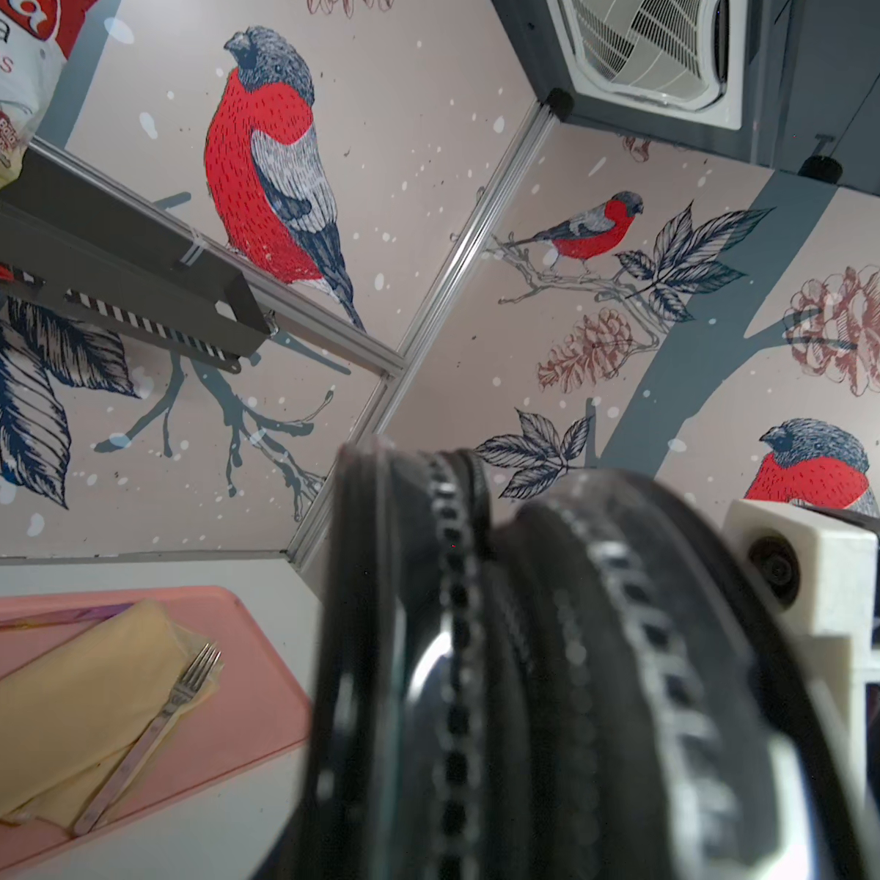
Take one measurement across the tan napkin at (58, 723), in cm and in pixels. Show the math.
Actual size ≈ 13.1 cm
Opposite edges: (26, 666), (95, 790)
Apparent size = √((95 − 26)² + (790 − 666)²) = 142 px
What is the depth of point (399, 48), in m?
0.700
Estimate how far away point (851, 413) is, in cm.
63.2
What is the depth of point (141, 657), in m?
0.551
